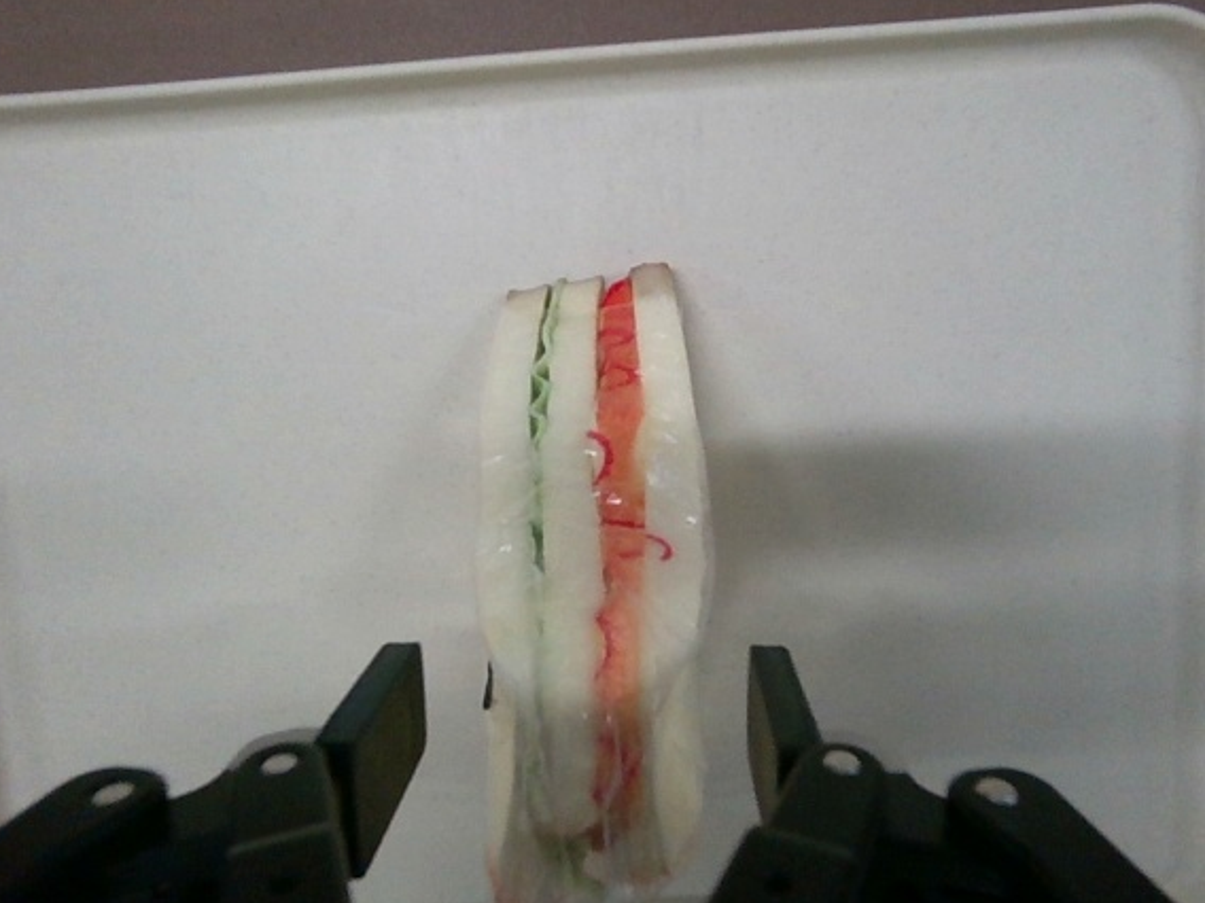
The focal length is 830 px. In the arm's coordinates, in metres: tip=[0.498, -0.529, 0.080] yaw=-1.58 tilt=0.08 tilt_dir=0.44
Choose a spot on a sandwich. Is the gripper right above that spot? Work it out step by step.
Sandwich: pixel (592, 530)
Spot straight below the gripper: (589, 677)
Error right in the picture: about 0.000 m
Error up in the picture: about 0.026 m
Picture right, in the arm's axes = (cos(yaw), sin(yaw)) = (cos(-1.58), sin(-1.58)) = (-0.009, -1.000)
Picture up, in the arm's axes = (-sin(yaw), cos(yaw)) = (1.000, -0.009)
Move = error right * picture right + error up * picture up = 0.000 * (-0.009, -1.000) + 0.026 * (1.000, -0.009) = (0.026, 0.000) m
New position = tip + move = (0.498, -0.529) + (0.026, 0.000) = (0.524, -0.529) m
Length of the move = sqrt(0.026^2 + 0.000^2) = 0.026 m
Lined up (within 0.02 m)? 0.026 >= 0.02, so no
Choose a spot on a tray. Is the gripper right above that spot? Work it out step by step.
Tray: pixel (985, 316)
Spot straight below the gripper: (589, 677)
Error right in the picture: about 0.103 m
Error up in the picture: about 0.072 m
Picture right, in the arm's axes = (cos(yaw), sin(yaw)) = (cos(-1.58), sin(-1.58)) = (-0.009, -1.000)
Picture up, in the arm's axes = (-sin(yaw), cos(yaw)) = (1.000, -0.009)
Move = error right * picture right + error up * picture up = 0.103 * (-0.009, -1.000) + 0.072 * (1.000, -0.009) = (0.071, -0.104) m
New position = tip + move = (0.498, -0.529) + (0.071, -0.104) = (0.569, -0.633) m
Length of the move = sqrt(0.071^2 + (-0.104)^2) = 0.126 m
Lined up (within 0.02 m)? 0.126 >= 0.02, so no
